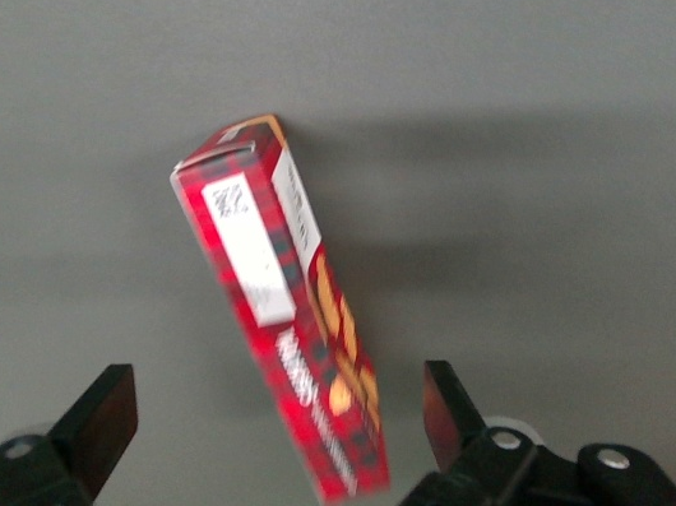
Operator: Give your best guess for how wide the white label at 227,196 is.
Robot: 2.1 cm
Operator: In this picture, how far from the camera is the white label at 227,196?
Robot: 22.2 cm
Operator: Compute the real length of the white label at 227,196.
Robot: 7.5 cm
